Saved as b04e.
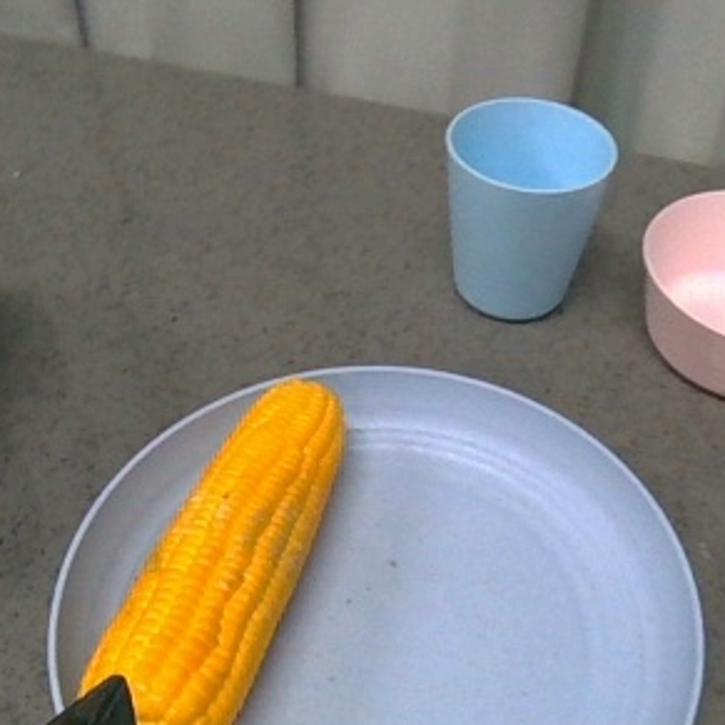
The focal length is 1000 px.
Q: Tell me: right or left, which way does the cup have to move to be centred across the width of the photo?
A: left
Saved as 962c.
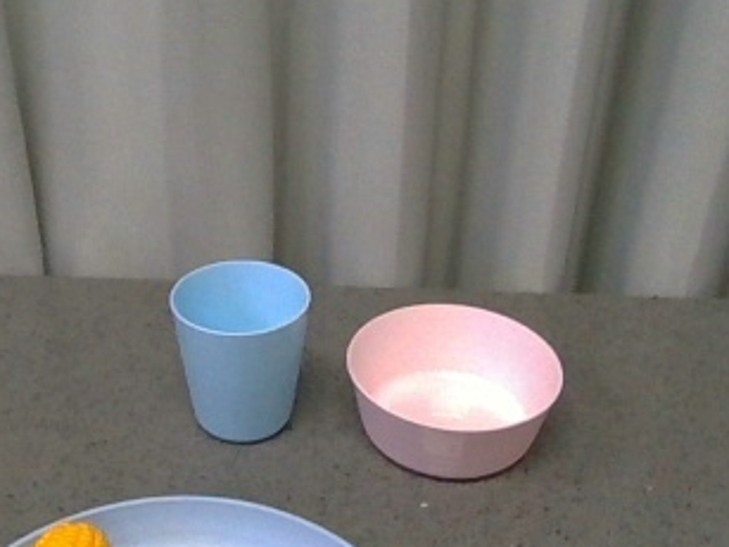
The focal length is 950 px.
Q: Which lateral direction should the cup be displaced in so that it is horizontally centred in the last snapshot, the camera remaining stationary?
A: right
